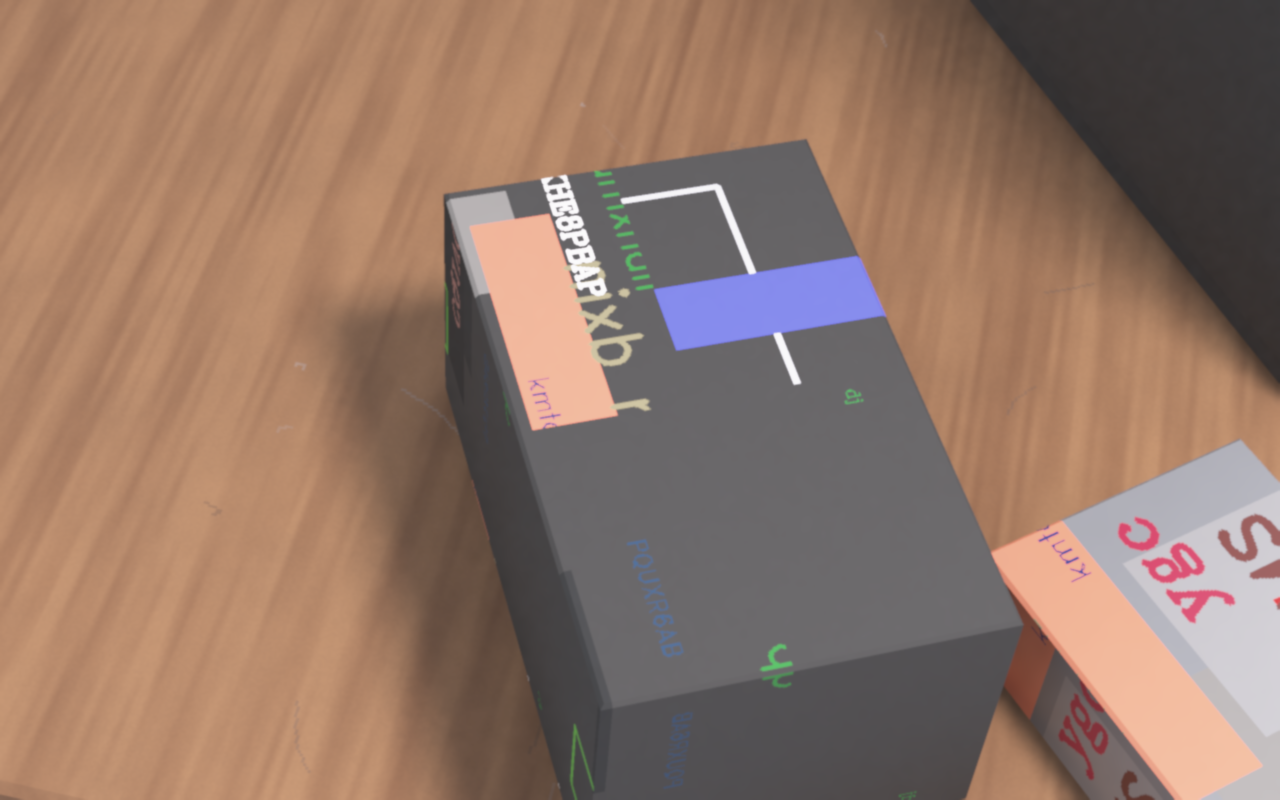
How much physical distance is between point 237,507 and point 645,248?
108 mm

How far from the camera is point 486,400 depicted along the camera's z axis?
1.543 ft

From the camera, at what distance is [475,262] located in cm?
46.7

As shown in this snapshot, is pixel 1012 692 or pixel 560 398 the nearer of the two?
pixel 560 398

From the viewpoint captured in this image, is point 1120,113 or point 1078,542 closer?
point 1078,542

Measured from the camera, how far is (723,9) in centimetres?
61.7

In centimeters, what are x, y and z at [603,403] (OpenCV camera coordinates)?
(-0.7, 0.1, 44.6)

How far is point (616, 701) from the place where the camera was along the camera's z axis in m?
0.40

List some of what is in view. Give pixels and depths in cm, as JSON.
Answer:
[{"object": "box", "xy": [716, 489], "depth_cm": 43.4}]

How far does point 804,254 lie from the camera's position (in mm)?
474

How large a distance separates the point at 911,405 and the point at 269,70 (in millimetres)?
221

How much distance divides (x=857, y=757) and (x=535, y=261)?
117 millimetres

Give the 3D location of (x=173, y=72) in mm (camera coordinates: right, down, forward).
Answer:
(-118, -83, 589)

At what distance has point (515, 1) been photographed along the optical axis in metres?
0.61

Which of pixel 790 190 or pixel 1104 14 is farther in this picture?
pixel 1104 14

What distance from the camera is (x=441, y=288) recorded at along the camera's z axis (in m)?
0.55

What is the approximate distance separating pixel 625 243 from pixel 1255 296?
6.27 inches

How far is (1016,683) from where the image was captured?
480 mm
